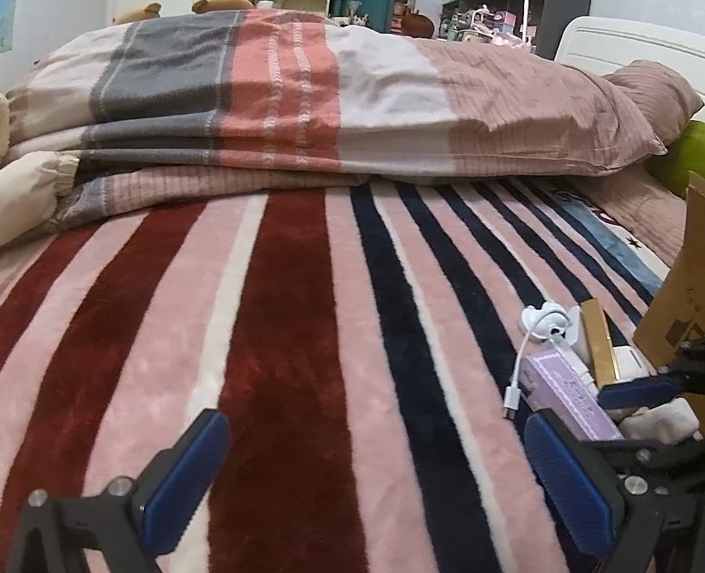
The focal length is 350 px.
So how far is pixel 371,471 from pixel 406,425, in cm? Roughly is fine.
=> Around 4 centimeters
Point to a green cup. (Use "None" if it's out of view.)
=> None
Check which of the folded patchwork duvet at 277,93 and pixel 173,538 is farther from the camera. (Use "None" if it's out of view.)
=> The folded patchwork duvet at 277,93
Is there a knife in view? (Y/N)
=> N
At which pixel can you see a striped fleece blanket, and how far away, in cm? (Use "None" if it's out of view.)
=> 288,356, 22 centimeters
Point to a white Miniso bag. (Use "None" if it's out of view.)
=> None
